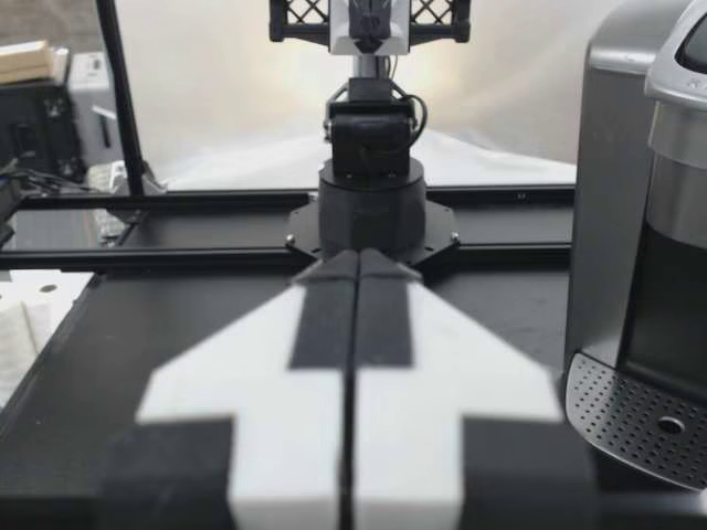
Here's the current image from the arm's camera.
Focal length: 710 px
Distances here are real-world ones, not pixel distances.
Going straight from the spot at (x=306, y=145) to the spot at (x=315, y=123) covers 4 cm.
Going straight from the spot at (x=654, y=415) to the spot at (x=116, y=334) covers 49 cm.
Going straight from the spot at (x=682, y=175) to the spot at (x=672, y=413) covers 21 cm.
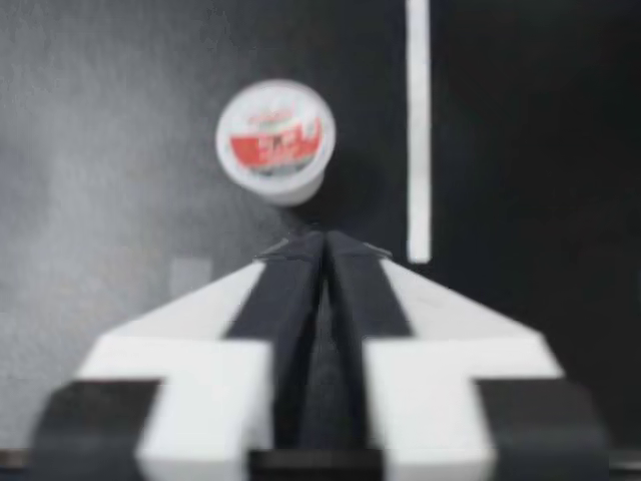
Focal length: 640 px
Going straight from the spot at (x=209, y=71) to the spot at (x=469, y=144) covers 13 cm.
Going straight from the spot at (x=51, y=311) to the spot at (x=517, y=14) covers 27 cm.
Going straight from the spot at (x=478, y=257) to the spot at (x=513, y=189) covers 4 cm.
